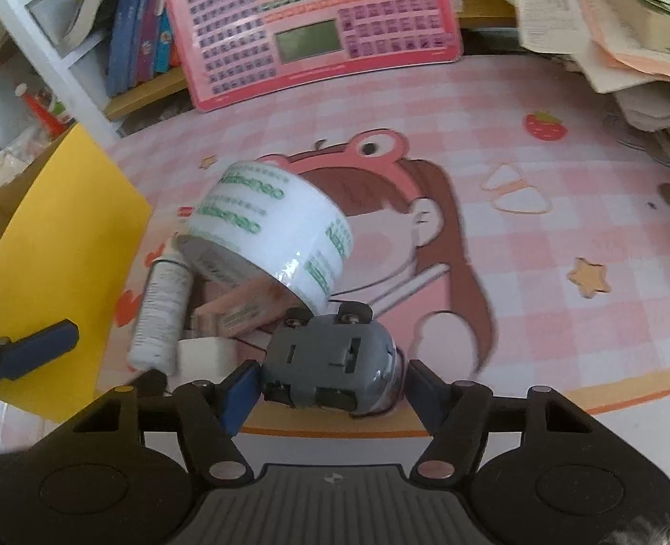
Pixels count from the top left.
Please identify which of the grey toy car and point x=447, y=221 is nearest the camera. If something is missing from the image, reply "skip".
The grey toy car
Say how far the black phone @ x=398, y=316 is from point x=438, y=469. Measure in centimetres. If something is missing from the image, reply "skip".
skip
